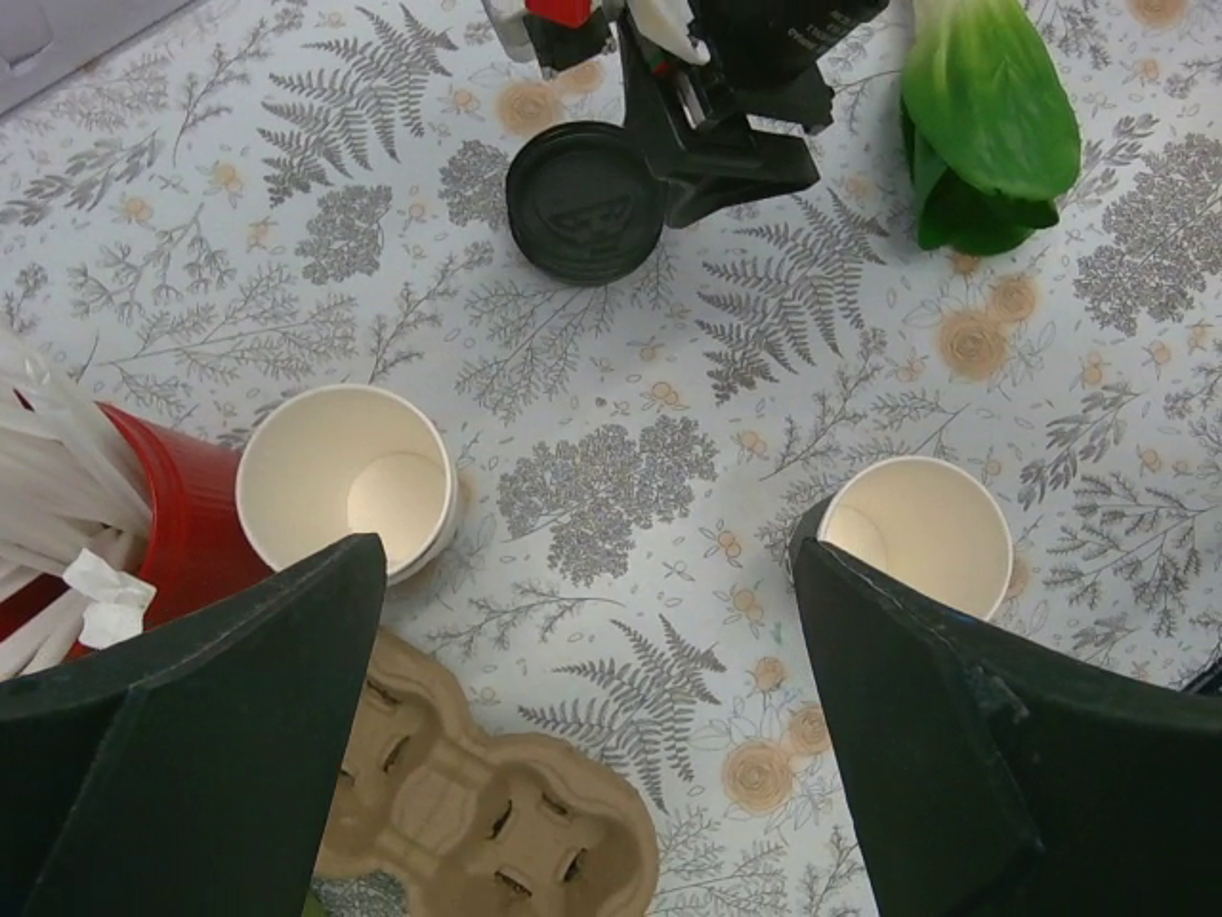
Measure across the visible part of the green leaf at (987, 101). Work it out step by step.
Actual span ≈ 8.8 cm
Opposite edges: (904, 101), (1068, 101)
Span in pixels = 1068 − 904 = 164 px
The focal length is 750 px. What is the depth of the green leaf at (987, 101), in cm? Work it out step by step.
Distance from the camera = focal length × actual span / span in pixels = 750 × 8.8 / 164 = 40.2 cm
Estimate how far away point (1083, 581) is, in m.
0.443
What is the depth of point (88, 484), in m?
0.284
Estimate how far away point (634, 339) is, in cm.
45.5
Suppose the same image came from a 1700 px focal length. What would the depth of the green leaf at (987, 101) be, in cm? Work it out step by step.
Distance from the camera = focal length × actual span / span in pixels = 1700 × 8.8 / 164 = 91.2 cm
